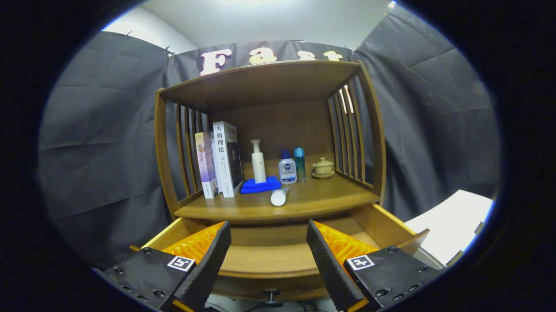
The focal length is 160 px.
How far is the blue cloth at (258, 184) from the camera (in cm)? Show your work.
Actual size: about 13.0 cm
Opposite edges: (241, 187), (280, 182)
Apparent size = sqrt((280 - 241)^2 + (187 - 182)^2) = 39 px
Depth = focal length * actual size / apparent size = 160 * 13.0 / 39 = 53.3 cm
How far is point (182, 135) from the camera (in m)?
0.474
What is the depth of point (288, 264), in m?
0.269
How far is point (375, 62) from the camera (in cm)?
90.2
